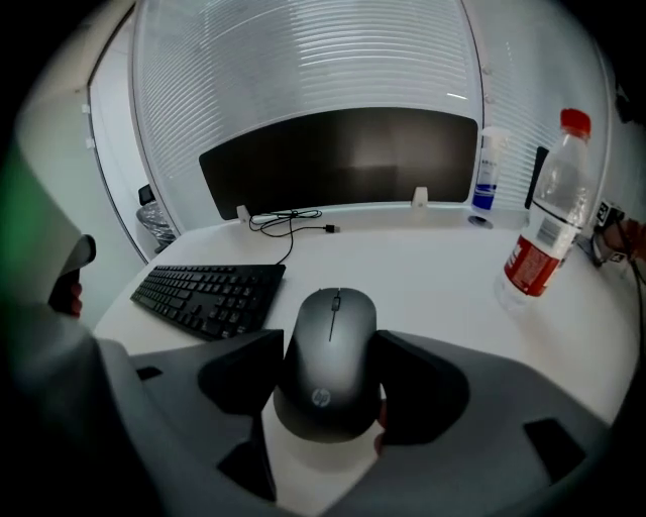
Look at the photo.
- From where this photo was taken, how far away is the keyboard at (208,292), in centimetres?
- The keyboard at (208,292) sits about 19.2 cm away.
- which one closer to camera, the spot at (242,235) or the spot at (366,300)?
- The spot at (366,300) is the nearer one.
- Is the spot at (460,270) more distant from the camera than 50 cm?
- no
